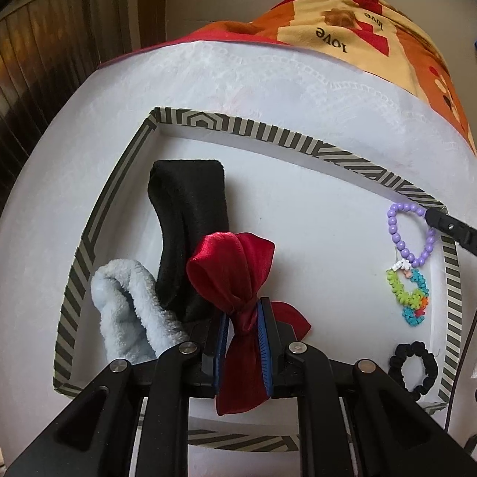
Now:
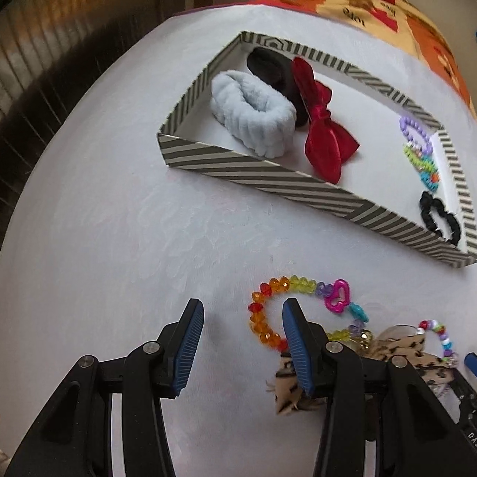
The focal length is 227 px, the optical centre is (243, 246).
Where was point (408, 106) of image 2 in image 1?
[403, 189]
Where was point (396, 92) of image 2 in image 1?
[389, 174]
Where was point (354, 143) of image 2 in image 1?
[304, 325]
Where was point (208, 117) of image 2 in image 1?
hidden
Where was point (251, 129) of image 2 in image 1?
hidden
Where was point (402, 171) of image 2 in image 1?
[378, 318]
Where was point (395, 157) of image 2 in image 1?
[372, 298]
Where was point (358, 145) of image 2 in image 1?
[309, 326]
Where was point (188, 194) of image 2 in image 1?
hidden
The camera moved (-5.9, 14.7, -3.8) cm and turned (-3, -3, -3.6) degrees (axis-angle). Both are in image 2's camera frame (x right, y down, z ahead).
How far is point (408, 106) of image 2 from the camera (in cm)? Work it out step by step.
Match in image 1: (403, 189)
Lens distortion: too large to triangulate
Depth ≈ 21.7 cm
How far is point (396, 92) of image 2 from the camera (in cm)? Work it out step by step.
Match in image 1: (389, 174)
Lens distortion: too large to triangulate
Depth ≈ 20.7 cm
